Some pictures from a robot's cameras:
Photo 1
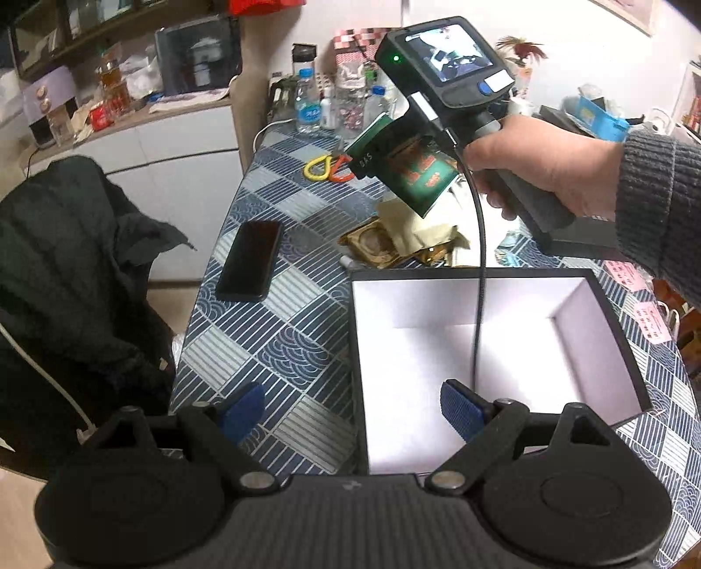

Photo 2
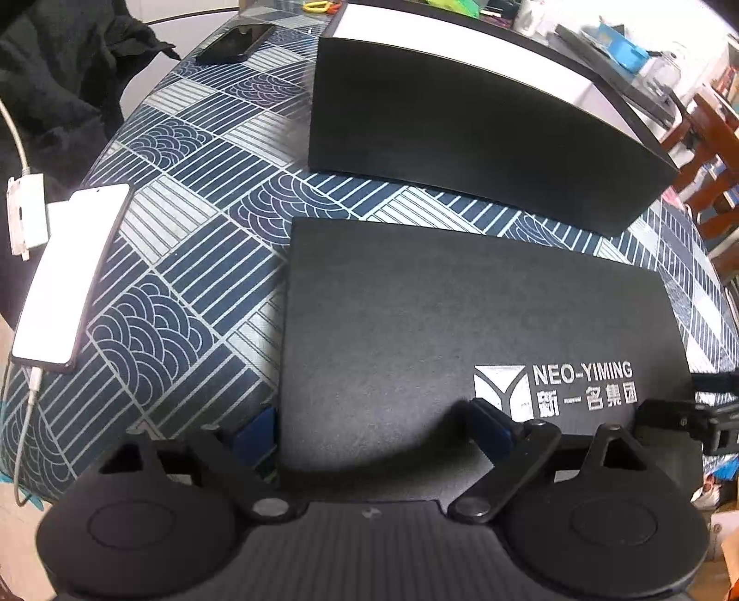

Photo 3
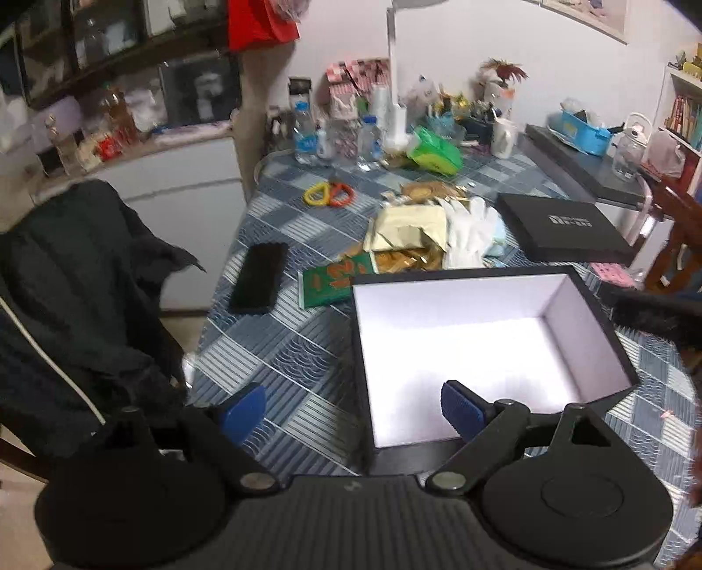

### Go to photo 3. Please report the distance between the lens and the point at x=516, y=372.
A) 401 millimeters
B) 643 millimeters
A

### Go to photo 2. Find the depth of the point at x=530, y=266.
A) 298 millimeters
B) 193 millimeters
B

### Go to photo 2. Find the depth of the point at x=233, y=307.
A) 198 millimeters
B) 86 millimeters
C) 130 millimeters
A

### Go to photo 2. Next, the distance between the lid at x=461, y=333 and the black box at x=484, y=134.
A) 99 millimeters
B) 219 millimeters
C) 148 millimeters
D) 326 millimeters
C

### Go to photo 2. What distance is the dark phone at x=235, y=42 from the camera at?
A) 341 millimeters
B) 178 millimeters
A

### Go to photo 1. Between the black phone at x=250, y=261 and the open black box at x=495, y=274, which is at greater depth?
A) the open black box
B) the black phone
B

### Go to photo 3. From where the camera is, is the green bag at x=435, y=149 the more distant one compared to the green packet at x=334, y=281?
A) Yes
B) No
A

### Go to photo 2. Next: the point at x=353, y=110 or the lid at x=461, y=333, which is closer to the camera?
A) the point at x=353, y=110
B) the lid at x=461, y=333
B

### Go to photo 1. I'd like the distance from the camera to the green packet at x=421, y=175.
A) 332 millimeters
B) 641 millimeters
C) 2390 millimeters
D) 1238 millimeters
A

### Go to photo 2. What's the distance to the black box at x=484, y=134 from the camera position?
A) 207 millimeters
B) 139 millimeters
A

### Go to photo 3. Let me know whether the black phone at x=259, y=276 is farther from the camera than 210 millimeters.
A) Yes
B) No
A

